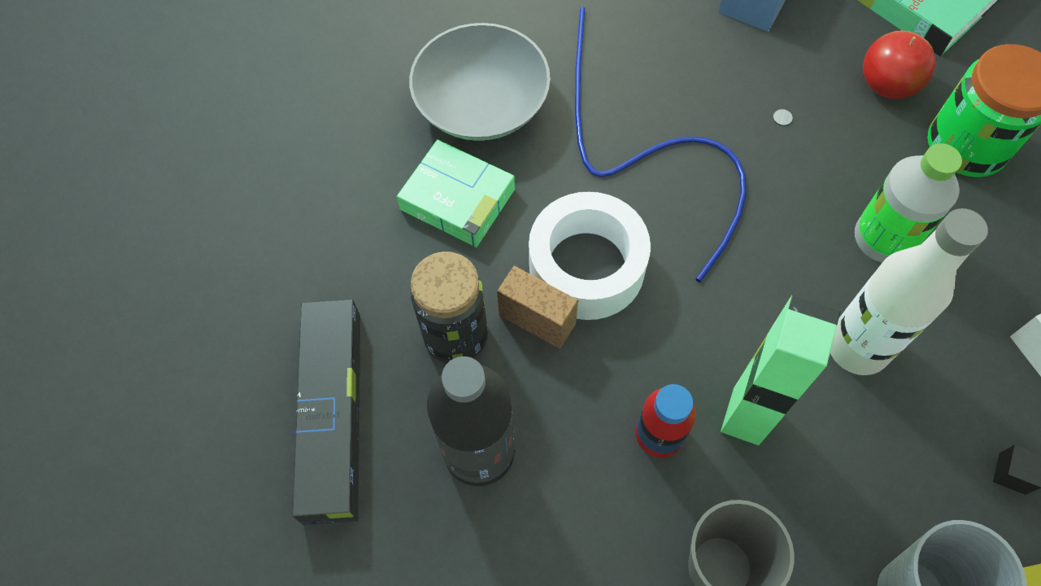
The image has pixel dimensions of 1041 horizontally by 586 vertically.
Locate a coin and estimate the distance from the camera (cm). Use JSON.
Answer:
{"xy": [782, 117], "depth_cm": 95.7}

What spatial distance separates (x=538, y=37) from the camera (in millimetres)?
1010

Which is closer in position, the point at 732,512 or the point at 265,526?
the point at 732,512

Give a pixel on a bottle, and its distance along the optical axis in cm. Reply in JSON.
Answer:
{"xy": [909, 203], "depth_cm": 79.6}

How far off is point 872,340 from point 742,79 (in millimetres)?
351

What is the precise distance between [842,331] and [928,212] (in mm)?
129

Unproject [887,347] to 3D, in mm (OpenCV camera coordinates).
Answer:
(317, 47, 773)

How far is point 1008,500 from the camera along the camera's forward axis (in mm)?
785

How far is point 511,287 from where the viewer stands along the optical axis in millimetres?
816

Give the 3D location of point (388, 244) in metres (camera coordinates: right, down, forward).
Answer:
(-0.133, -0.049, 0.902)

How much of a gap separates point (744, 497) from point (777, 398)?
0.437ft

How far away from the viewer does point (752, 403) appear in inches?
28.65

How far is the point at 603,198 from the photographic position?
0.865 metres

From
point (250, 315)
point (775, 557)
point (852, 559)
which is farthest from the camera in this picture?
point (250, 315)

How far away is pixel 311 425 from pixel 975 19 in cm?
84.0

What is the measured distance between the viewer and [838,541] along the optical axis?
2.536 ft

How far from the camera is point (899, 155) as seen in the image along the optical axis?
93.7 cm

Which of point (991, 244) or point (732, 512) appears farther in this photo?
point (991, 244)

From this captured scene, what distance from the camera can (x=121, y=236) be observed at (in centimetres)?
91.0
